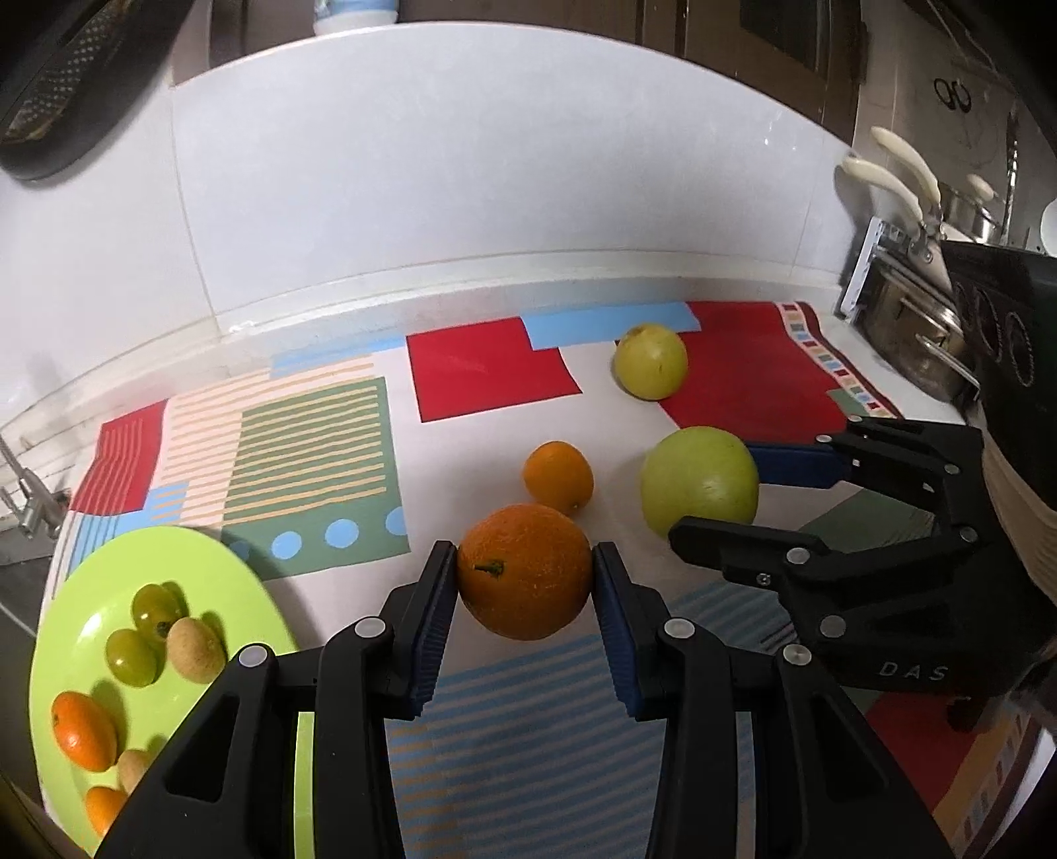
Q1. Would a student be correct in claiming the camera is closer to the small orange fruit @ [555, 472] than to the round orange fruit @ [522, 559]?
A1. No

Q2. If this photo were printed on thin paper and viewed from the back against a light, which side would the green plate @ [222, 589] be on, right or left?
A2. Right

